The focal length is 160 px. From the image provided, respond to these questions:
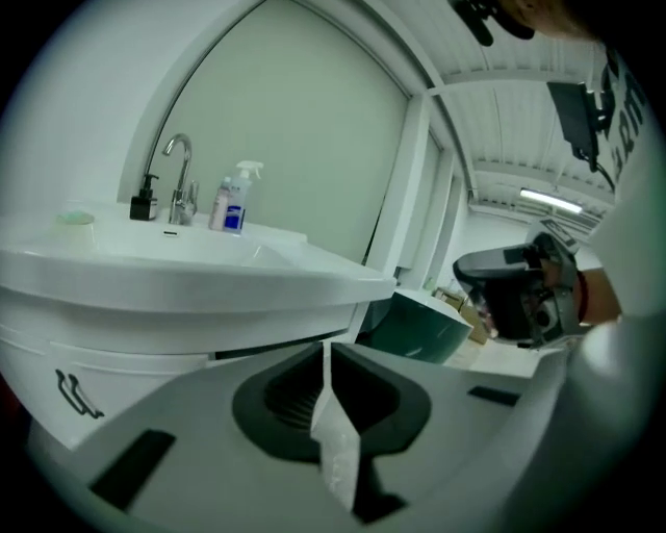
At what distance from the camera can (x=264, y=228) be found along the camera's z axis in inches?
23.10

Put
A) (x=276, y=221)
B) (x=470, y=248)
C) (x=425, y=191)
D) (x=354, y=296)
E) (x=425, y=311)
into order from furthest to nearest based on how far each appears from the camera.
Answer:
(x=470, y=248) → (x=425, y=191) → (x=276, y=221) → (x=425, y=311) → (x=354, y=296)

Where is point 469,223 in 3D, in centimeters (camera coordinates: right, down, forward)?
(300.0, -96.1, 270.9)

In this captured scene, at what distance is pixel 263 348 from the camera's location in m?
0.236

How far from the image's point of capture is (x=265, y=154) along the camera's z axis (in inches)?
25.46

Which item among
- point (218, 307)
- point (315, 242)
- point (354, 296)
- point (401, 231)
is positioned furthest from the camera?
point (401, 231)

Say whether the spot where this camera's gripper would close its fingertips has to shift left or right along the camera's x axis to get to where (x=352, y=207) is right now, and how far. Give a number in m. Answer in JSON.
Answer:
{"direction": "right", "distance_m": 0.140}

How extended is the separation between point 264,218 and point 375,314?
862 millimetres

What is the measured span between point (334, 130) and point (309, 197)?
470 millimetres

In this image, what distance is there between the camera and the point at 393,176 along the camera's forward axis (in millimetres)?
1220

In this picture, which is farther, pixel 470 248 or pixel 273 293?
pixel 470 248

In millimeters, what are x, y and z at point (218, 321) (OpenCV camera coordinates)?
(-147, 70, 171)

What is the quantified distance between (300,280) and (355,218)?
1.064 m

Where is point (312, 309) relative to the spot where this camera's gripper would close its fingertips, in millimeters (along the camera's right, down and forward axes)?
(-42, 21, 158)

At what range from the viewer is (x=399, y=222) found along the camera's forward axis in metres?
1.197

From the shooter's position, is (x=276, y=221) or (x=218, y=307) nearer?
(x=218, y=307)

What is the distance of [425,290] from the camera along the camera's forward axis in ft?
7.757

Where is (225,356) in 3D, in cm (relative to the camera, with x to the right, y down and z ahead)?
(-16.4, 13.8, 19.5)

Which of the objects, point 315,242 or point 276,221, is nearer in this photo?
point 276,221

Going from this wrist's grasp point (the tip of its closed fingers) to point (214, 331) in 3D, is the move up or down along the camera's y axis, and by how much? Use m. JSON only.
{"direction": "down", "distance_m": 0.033}

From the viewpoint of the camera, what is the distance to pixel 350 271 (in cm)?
37.5

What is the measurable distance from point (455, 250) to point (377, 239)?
2439 millimetres

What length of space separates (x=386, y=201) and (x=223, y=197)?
123.8 cm

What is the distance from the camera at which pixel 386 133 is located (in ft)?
3.421

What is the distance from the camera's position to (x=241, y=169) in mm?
421

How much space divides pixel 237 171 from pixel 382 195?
1.156 meters

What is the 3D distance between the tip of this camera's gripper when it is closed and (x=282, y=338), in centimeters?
18.2
